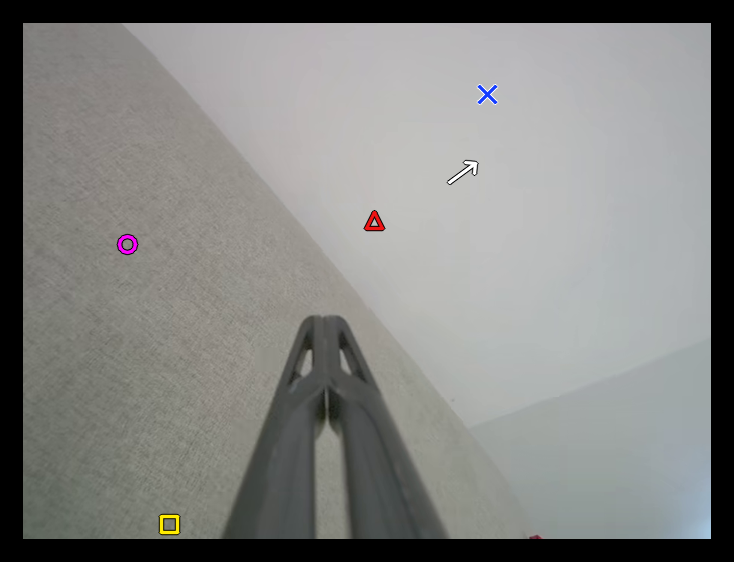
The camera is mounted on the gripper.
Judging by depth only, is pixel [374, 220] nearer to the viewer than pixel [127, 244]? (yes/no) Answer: no
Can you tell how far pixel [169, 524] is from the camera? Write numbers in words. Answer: one hundred fifty-five millimetres
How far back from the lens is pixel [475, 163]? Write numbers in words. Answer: five hundred seventy-one millimetres
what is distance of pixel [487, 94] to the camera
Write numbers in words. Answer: five hundred twenty millimetres
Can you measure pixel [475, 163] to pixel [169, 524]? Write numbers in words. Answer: five hundred sixty-two millimetres
